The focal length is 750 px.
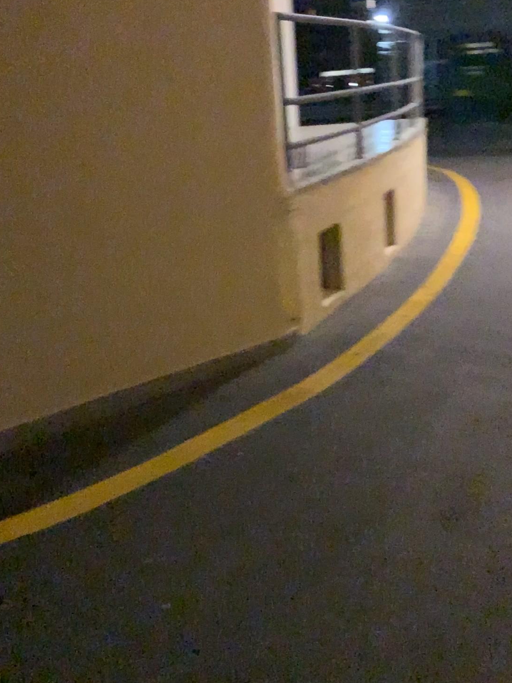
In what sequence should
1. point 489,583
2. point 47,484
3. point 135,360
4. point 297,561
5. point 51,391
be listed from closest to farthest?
point 489,583
point 297,561
point 47,484
point 51,391
point 135,360

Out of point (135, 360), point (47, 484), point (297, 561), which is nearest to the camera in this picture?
point (297, 561)

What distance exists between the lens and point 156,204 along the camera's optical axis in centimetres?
366

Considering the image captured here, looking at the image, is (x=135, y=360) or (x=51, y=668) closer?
(x=51, y=668)

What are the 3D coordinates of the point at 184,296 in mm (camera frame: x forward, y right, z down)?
(3898, -369, -234)

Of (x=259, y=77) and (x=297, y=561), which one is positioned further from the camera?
(x=259, y=77)

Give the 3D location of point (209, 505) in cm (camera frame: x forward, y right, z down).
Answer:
(275, -17, 59)

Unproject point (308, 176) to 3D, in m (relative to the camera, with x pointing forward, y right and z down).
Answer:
(4.90, 0.35, -1.09)

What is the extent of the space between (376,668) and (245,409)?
5.40 ft

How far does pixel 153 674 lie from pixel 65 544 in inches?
27.6

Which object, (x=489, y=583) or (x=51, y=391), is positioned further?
(x=51, y=391)

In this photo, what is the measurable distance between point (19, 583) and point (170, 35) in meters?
2.50

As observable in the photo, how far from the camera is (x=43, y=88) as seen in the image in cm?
313

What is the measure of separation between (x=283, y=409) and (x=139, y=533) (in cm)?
106

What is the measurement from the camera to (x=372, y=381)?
367cm

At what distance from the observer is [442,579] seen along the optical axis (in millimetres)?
2249

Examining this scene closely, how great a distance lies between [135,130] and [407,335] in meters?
1.87

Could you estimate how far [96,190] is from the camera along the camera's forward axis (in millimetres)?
3416

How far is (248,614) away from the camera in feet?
7.18

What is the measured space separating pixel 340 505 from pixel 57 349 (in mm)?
1536

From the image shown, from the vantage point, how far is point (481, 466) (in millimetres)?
2820

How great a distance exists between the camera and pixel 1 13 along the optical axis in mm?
2942

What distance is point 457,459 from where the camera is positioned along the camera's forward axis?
289 cm
